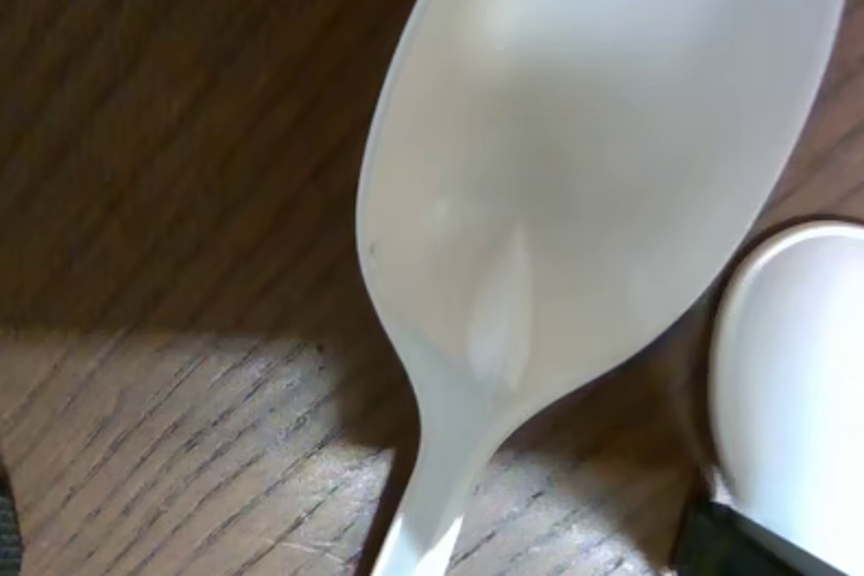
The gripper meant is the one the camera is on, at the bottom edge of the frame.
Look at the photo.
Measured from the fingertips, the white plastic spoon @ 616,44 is 2.7 inches away.
